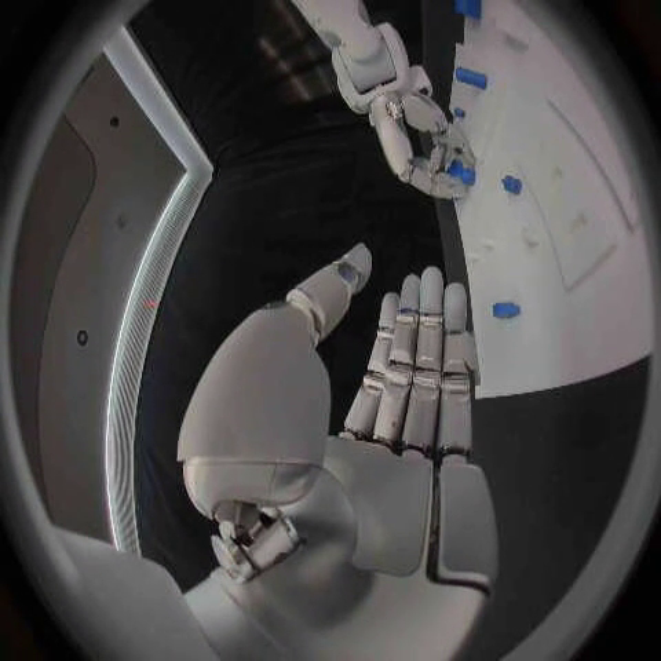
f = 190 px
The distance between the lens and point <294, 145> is 1127 millimetres.
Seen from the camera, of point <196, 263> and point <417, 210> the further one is point <196, 263>.
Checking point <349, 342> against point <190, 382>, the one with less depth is point <349, 342>.
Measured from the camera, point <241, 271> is 904 millimetres away.
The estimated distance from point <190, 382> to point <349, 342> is 864 millimetres.
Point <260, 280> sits 855 millimetres from the camera.
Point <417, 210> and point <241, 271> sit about 915 millimetres from each other.
